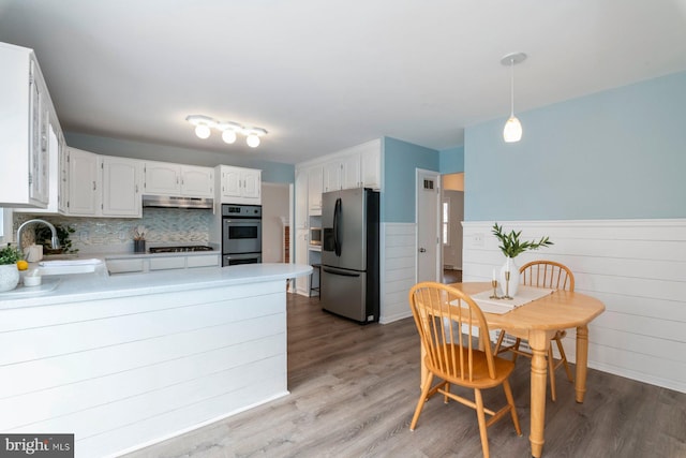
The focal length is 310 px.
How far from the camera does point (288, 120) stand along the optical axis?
349 cm

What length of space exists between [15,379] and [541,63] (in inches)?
143

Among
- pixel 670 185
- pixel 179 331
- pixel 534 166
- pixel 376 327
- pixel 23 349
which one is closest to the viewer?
pixel 23 349

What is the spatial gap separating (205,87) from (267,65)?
696 mm

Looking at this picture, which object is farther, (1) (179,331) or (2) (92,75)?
(2) (92,75)

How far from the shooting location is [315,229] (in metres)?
5.30

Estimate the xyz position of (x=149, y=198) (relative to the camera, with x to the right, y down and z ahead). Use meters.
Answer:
(-2.64, -0.41, 4.29)

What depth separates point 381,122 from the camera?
3.58 m

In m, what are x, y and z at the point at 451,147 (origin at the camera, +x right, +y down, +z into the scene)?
(1.62, -1.21, 4.67)

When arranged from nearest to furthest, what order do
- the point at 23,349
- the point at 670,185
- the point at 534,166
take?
the point at 23,349 → the point at 670,185 → the point at 534,166

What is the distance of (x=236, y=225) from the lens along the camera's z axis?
468 cm

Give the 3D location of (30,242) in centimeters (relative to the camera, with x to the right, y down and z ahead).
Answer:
(-342, 15, 343)

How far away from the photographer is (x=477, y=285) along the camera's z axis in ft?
8.54

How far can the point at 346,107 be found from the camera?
3121mm

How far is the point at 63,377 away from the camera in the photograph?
1.58 m

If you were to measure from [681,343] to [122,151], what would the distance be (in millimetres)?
6250

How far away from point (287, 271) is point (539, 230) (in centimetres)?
250

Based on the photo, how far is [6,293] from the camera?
1487 millimetres

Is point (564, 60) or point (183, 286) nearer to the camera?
point (183, 286)

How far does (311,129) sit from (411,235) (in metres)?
2.00

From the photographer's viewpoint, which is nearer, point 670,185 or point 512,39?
point 512,39

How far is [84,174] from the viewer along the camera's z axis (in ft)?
12.3

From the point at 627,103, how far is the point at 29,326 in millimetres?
4312
